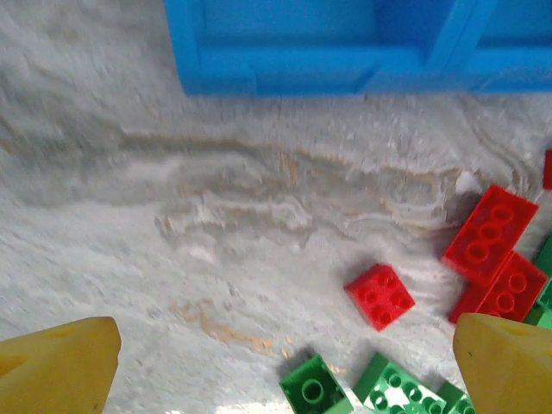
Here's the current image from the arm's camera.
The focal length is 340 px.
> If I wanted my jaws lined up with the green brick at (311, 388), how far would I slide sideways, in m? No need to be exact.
The side offset from the fingertips to the green brick at (311, 388) works out to 0.02 m to the right.
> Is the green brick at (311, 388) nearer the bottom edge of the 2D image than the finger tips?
Yes.
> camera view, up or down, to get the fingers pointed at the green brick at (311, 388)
In the wrist camera frame, the gripper points at the green brick at (311, 388) by going down.
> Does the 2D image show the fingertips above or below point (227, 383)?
The fingertips appear above point (227, 383) in the 2D image.
